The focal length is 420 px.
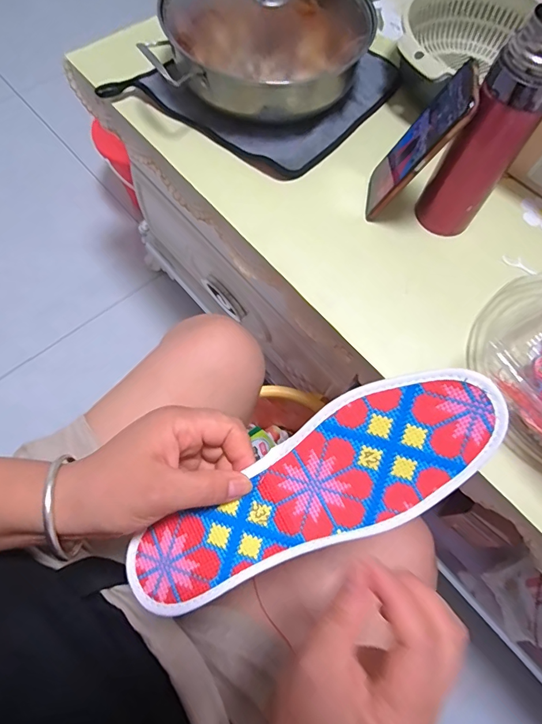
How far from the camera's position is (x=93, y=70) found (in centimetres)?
56.7

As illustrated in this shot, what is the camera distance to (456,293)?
0.48 meters

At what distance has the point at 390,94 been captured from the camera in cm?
60.6

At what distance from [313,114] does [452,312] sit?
31.0 centimetres

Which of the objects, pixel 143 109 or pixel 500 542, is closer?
pixel 143 109

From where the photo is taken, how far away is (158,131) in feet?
1.87

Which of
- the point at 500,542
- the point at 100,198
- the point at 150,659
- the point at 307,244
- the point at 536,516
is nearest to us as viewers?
the point at 150,659

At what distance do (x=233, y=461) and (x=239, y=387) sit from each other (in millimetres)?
163

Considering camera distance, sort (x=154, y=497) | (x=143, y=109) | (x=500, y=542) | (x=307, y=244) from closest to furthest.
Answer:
(x=154, y=497) → (x=307, y=244) → (x=143, y=109) → (x=500, y=542)

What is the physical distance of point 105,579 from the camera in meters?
0.37

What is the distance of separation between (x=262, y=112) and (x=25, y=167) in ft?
3.12

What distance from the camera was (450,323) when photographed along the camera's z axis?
0.47m

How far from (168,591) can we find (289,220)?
1.361ft

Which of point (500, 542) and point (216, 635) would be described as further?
point (500, 542)

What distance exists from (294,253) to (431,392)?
30.0cm

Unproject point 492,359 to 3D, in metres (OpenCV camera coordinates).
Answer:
(0.228, -0.002, 0.435)

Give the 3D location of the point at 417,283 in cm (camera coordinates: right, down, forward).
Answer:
(16.9, -9.0, 48.8)

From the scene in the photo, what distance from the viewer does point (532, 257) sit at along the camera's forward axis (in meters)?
0.51

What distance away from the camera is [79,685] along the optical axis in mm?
272

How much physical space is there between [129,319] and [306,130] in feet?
2.10

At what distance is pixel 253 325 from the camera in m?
0.75

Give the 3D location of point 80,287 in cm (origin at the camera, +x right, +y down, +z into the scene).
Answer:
(-52.8, -20.7, 117.1)

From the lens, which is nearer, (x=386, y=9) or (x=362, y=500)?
(x=362, y=500)
